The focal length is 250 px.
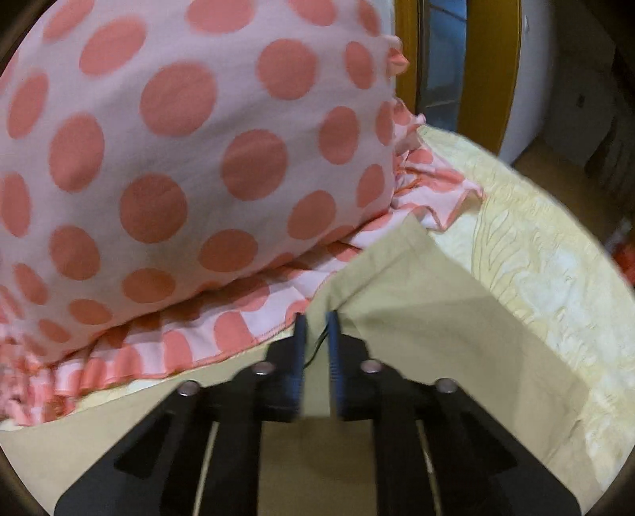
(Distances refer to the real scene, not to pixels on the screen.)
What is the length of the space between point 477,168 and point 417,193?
4.51 inches

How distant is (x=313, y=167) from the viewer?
0.383 ft

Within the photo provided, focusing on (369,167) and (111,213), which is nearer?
(111,213)

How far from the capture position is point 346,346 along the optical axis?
3.57 inches

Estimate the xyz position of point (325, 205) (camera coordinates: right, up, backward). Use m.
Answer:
(0.004, 0.028, -0.129)

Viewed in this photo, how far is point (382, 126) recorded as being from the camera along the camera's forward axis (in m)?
0.133

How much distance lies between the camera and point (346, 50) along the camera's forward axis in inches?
3.87

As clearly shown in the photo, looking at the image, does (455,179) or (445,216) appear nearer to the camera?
(445,216)

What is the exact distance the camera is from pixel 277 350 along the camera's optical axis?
8.9 cm

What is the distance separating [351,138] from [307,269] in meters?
0.079

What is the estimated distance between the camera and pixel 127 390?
0.325 feet

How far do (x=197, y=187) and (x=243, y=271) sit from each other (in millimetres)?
50

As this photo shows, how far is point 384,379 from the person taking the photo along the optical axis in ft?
0.227

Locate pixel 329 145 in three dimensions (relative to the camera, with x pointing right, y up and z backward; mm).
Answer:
(6, 58, -117)

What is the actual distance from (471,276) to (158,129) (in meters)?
0.178

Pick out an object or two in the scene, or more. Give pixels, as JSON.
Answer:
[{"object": "pale yellow bedspread", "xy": [549, 254]}]

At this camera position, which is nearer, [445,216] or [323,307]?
[323,307]

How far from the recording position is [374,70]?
0.113m
